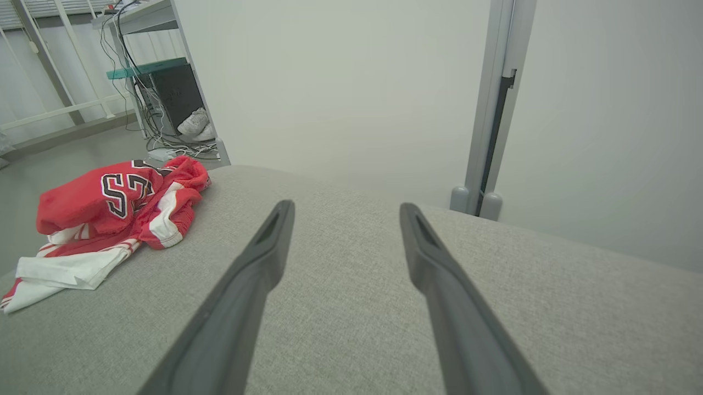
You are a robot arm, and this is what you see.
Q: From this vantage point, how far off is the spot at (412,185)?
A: around 70.8 cm
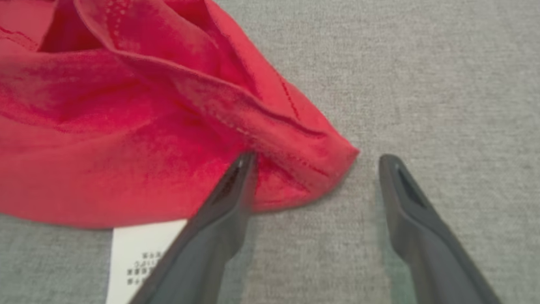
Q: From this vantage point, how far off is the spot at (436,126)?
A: around 11.6 cm
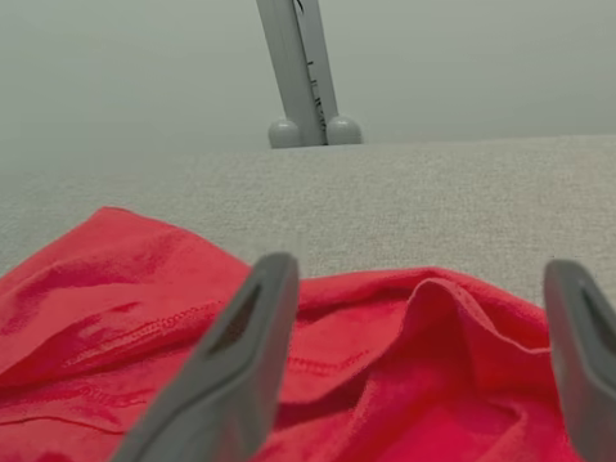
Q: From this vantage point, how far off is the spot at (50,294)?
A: around 28.8 cm
